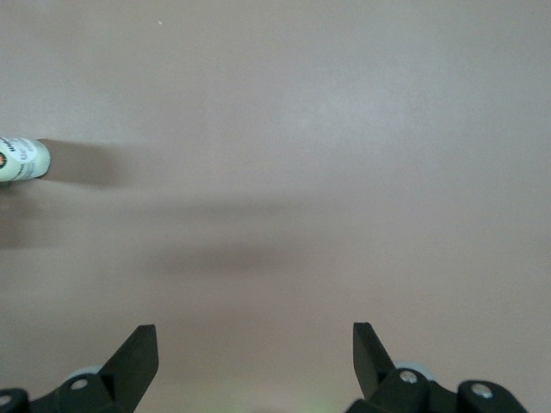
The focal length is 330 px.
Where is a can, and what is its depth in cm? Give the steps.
Position in the image: (21, 160)
Edges: (25, 138), (25, 180)
Size in the image = 180 - 138 = 42 px
Actual size ≈ 7.1 cm
Distance from the camera = focal length · actual size / size in the image = 330 · 7.1 / 42 = 55.8 cm
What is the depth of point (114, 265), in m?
0.64
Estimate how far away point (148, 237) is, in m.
0.63
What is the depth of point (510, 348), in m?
0.61
